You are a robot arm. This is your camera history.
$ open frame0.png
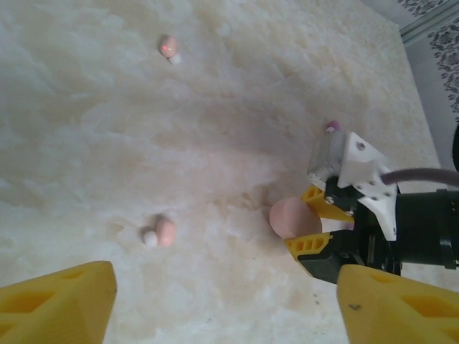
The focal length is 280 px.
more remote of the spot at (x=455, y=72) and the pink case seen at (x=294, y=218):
The spot at (x=455, y=72)
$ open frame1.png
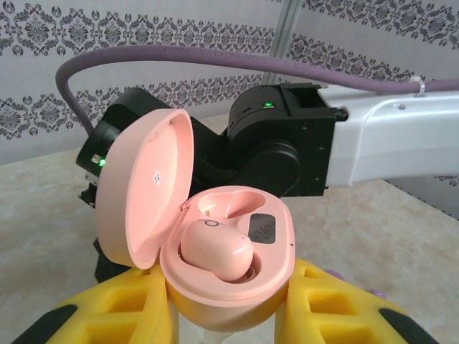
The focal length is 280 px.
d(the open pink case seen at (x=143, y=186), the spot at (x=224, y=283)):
3.8 centimeters
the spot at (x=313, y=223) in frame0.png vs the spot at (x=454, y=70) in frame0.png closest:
The spot at (x=313, y=223) in frame0.png
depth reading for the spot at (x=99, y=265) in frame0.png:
8.8 centimeters
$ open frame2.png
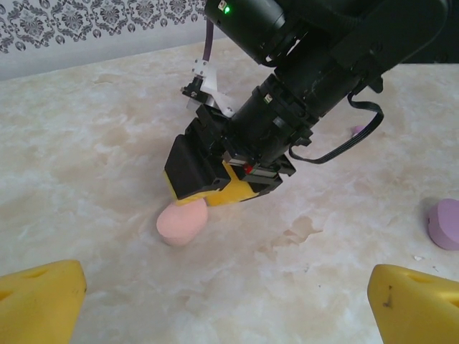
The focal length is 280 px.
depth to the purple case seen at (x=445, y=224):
30.9 centimeters
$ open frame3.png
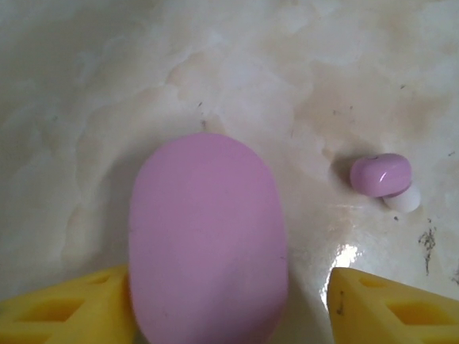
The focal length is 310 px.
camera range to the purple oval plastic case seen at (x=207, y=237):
7.6 centimeters
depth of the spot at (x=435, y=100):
13.0 centimeters
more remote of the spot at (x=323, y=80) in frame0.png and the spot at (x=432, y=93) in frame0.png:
The spot at (x=432, y=93) in frame0.png
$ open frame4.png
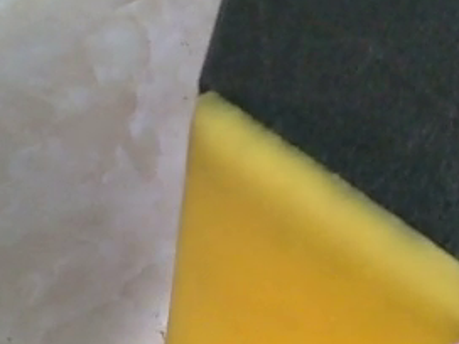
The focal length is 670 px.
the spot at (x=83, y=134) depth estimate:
29.2 centimeters
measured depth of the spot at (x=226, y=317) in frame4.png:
6.9 centimeters
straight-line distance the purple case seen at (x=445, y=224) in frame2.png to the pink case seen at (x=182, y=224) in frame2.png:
28.8 centimeters
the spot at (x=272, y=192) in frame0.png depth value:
31.8 centimeters
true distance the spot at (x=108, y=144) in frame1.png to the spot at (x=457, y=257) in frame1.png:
62.2 centimeters
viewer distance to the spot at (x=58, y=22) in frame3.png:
11.2 centimeters
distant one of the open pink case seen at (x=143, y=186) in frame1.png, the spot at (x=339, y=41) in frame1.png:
The spot at (x=339, y=41) in frame1.png
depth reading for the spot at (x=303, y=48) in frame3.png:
12.6 centimeters
